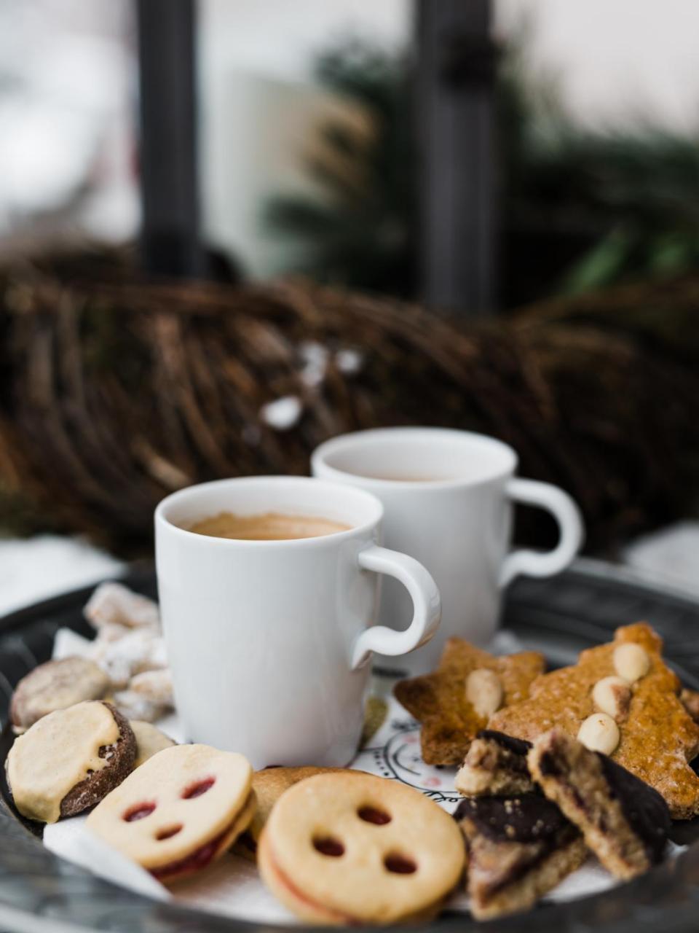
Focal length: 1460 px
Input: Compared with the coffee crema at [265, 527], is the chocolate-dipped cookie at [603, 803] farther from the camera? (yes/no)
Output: no
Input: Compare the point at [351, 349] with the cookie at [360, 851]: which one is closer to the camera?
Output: the cookie at [360, 851]
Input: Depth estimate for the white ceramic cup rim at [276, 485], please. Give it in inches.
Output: 19.6 in
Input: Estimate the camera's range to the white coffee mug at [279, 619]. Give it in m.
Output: 0.433 m
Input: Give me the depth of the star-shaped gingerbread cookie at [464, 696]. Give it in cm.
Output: 46.7 cm
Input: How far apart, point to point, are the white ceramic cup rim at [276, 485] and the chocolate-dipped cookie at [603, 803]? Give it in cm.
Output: 16.4 cm
